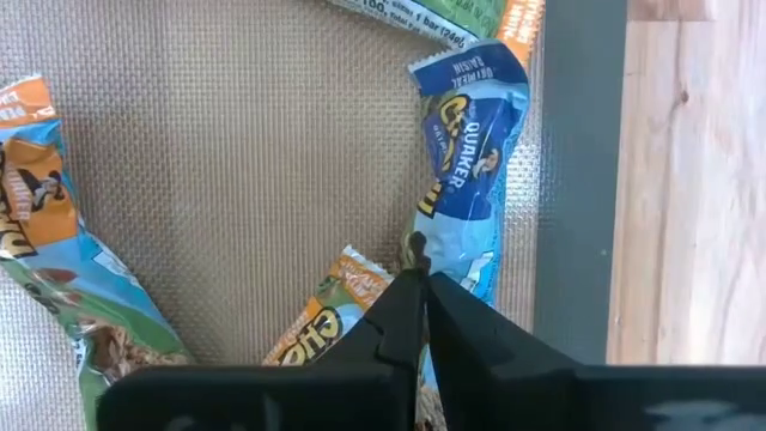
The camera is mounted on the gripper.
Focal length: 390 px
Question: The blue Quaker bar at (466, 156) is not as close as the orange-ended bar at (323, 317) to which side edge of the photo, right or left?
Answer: left

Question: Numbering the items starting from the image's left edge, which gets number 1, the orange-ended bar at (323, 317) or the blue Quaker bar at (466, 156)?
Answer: the orange-ended bar

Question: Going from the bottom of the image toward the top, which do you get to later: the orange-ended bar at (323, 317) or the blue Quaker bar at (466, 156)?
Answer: the blue Quaker bar

